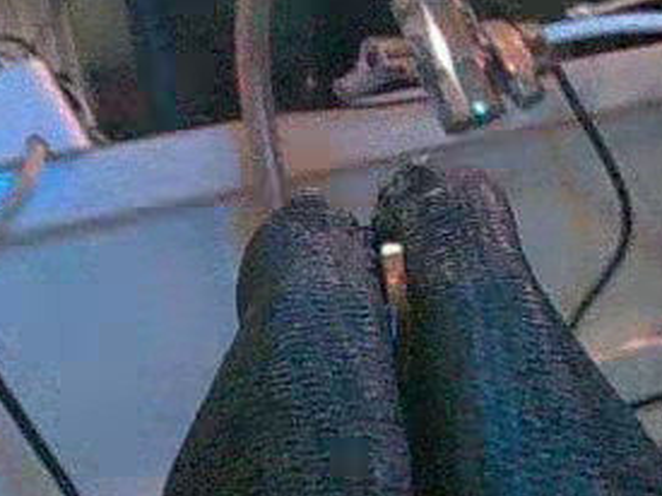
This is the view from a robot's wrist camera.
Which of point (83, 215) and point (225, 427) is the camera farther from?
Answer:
Point (83, 215).
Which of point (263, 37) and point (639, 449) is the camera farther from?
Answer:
Point (263, 37).
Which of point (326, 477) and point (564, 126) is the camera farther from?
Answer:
Point (564, 126).
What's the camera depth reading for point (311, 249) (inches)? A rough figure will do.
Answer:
3 inches.
